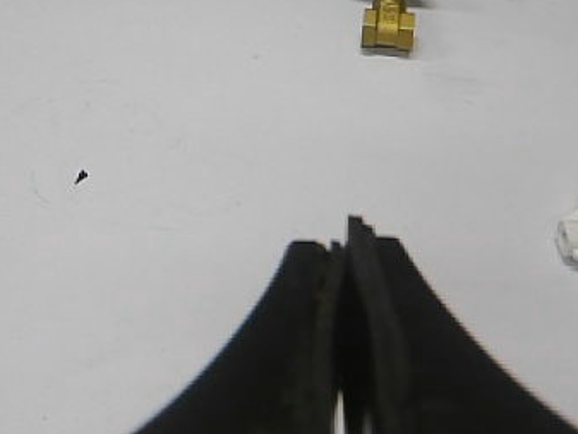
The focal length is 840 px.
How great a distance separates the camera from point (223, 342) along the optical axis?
39.6 centimetres

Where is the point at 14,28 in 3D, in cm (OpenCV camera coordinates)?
(-17.8, -12.2, 54.8)

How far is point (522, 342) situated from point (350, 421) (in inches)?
11.70

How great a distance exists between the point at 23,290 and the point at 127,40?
19.7 cm

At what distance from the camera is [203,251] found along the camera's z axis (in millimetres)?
430

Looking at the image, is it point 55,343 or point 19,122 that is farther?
point 19,122

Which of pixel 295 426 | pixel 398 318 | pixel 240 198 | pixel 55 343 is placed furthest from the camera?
pixel 240 198

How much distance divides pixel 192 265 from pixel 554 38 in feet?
0.974

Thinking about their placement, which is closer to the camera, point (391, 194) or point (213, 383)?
point (213, 383)

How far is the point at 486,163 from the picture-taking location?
0.475 meters

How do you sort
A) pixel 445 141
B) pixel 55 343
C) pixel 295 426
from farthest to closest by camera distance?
pixel 445 141, pixel 55 343, pixel 295 426

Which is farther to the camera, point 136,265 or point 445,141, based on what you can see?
point 445,141

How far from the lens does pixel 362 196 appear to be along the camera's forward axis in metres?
0.456

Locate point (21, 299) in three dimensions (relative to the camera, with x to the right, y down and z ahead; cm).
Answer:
(-12.3, 3.7, 41.0)

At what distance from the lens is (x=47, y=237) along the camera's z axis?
434mm

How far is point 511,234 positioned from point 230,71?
20.2 cm

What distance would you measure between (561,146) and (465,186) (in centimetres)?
7.0

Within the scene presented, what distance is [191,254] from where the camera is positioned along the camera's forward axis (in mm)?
428

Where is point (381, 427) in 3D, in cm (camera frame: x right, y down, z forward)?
(0.9, 1.9, 8.2)

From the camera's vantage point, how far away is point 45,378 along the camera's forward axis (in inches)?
15.09

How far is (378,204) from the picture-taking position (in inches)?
17.83

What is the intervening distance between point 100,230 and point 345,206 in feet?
0.415

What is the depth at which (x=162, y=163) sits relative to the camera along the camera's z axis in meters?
0.469
